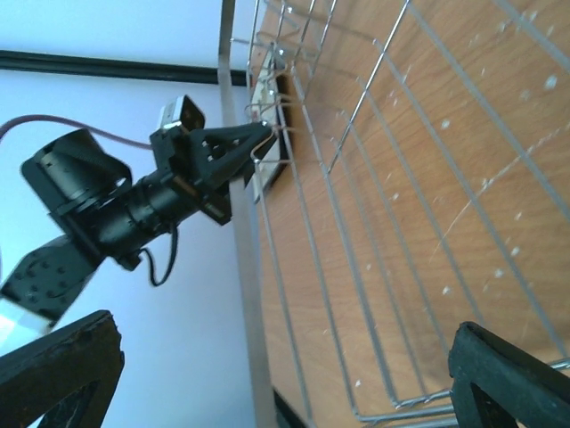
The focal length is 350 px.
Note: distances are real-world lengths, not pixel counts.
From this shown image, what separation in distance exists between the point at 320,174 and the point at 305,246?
0.105 metres

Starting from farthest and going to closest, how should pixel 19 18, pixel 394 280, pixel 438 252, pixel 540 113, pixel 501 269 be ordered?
1. pixel 19 18
2. pixel 394 280
3. pixel 438 252
4. pixel 501 269
5. pixel 540 113

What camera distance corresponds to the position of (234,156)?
0.316 meters

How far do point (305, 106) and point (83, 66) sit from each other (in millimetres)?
605

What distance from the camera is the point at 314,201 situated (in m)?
0.424

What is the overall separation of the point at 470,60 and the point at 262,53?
56.5 cm

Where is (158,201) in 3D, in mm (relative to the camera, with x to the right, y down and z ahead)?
(-118, -10, 324)

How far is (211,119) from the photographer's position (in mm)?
847

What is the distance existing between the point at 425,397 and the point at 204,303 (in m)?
0.610

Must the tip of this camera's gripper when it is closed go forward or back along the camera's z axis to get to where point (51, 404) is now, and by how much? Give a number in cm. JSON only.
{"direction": "back", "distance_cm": 2.6}

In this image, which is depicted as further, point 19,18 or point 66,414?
point 19,18

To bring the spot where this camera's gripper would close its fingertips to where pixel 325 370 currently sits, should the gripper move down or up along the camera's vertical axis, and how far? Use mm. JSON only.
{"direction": "down", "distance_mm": 150}

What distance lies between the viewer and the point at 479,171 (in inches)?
7.38

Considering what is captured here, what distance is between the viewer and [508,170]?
0.557 feet

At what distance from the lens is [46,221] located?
71.3 centimetres

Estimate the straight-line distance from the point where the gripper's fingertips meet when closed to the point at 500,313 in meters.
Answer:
0.136

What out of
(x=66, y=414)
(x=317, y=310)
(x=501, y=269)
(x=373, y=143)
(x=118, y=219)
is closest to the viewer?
(x=66, y=414)

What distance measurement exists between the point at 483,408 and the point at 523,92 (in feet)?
0.480

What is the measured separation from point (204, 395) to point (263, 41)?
0.734 meters

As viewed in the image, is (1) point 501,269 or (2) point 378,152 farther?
(2) point 378,152

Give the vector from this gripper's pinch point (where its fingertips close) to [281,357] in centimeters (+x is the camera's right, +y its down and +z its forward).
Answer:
(-0.6, 20.6, 47.8)

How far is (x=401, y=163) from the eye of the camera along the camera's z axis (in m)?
0.255

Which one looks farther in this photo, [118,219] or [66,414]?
[118,219]

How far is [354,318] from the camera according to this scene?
327 millimetres

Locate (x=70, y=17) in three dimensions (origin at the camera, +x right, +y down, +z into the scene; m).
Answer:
(-0.400, -0.364, 0.644)

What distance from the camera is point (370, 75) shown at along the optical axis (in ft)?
0.969

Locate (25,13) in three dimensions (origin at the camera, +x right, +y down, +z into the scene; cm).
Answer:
(-47.1, -36.0, 62.8)
